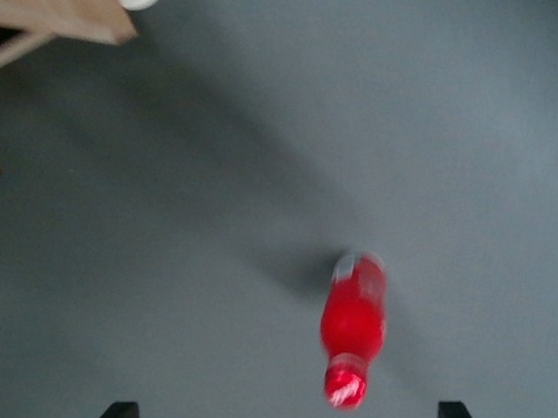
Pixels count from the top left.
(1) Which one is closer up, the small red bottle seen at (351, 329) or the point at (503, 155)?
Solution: Weighing the small red bottle seen at (351, 329) against the point at (503, 155) for camera distance, the nearer is the small red bottle seen at (351, 329).
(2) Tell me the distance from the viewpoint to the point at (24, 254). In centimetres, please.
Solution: The z-distance from the camera to the point at (24, 254) is 56.1 centimetres.
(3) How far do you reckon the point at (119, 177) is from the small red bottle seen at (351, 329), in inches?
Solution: The direct distance between the point at (119, 177) and the small red bottle seen at (351, 329) works out to 11.2 inches.
